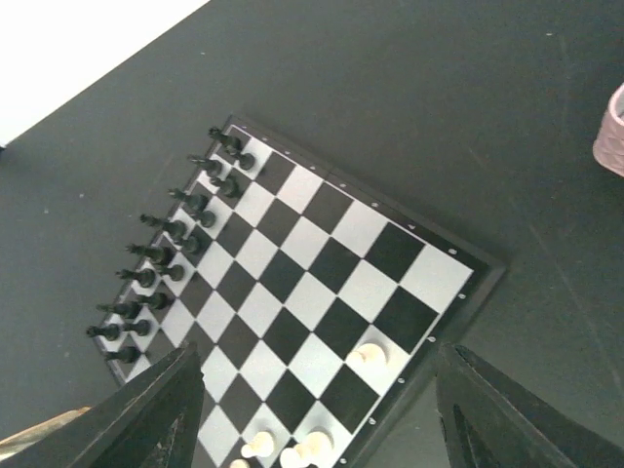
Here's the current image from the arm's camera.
farther from viewpoint point (109, 312) vs point (553, 284): point (109, 312)
farther target (point (84, 152), point (355, 46)): point (84, 152)
camera depth of point (345, 433): 241mm
point (538, 150) observed depth: 242mm
distance from point (109, 312) to point (553, 284): 389mm
point (84, 152) distance from point (441, 115): 495mm
Euclidean point (345, 433)–point (538, 150): 219mm
